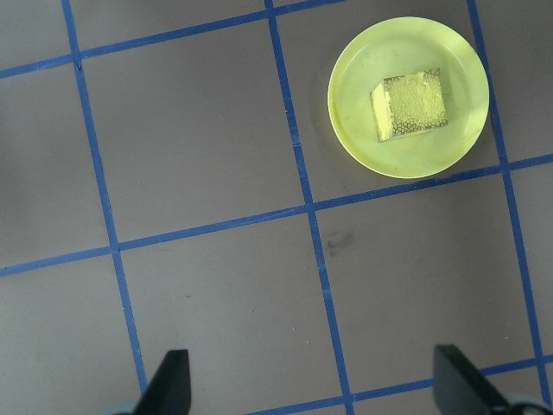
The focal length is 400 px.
Prompt: i need the depth for the spot at (504, 260)
Response: The depth is 480 mm.

Prompt: Who is nearer to the camera, the yellow block near (410, 103) or the spot at (20, 245)?
Response: The yellow block near (410, 103) sits closer.

Prompt: Camera distance of the spot at (311, 182)?
Response: Approximately 481 mm.

Prompt: Please compute the straight-line distance between the spot at (311, 182) and the yellow block near (410, 103).
Response: Just about 142 mm.

Prompt: Order the spot at (454, 360) and the spot at (16, 307) by distance to the camera: which is closest?
Response: The spot at (454, 360) is the nearer one.

Prompt: distance from camera to the spot at (232, 334)?
Response: Roughly 489 mm from the viewpoint.

Prompt: Estimate the camera's range to the spot at (219, 313).
Response: Looks like 488 mm.

